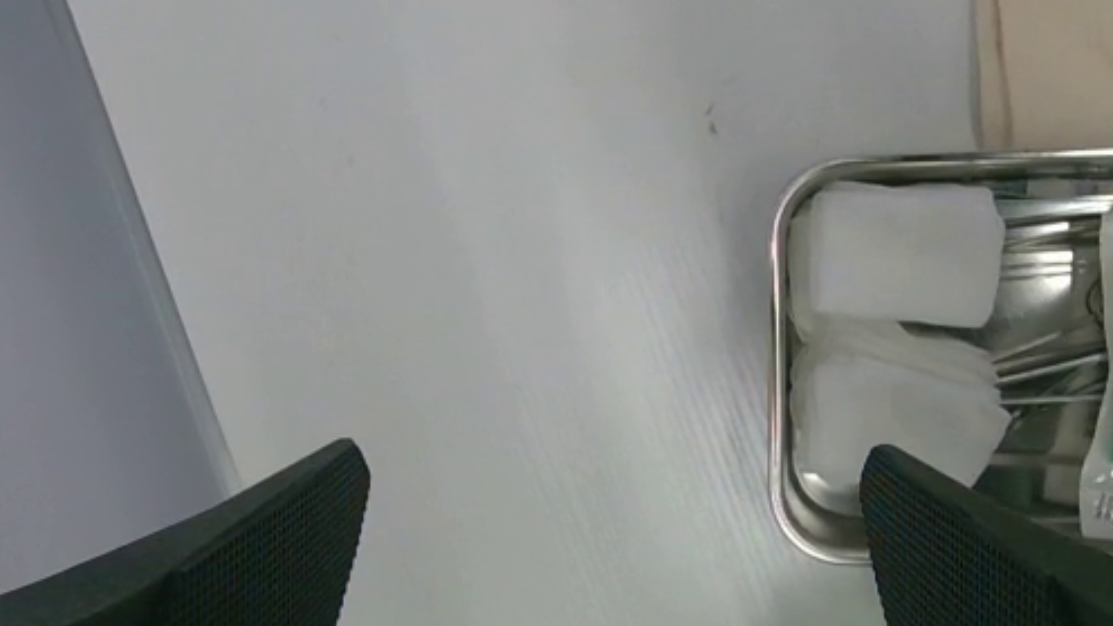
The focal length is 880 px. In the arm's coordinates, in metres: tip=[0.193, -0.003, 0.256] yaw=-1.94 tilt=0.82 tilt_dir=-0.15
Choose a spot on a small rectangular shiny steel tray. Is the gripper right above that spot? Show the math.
Small rectangular shiny steel tray: at (1055, 194)
Spot straight below the gripper: (744, 348)
Offset right in the picture ≈ 0.124 m
Offset up in the picture ≈ 0.065 m
Picture right, in the arm's axes = (cos(yaw), sin(yaw)) = (cos(-1.94), sin(-1.94)) = (-0.361, -0.933)
Picture up, in the arm's axes = (-sin(yaw), cos(yaw)) = (0.933, -0.361)
Move = offset right · picture right + offset up · picture up = 0.124 · (-0.361, -0.933) + 0.065 · (0.933, -0.361) = (0.016, -0.139) m
Goal = tip + move = (0.193, -0.003) + (0.016, -0.139) = (0.209, -0.142) m
Distance to move = √(0.016² + (-0.139)²) = 0.140 m
Lined up (within 0.02 m)? 0.140 ≥ 0.02, so no
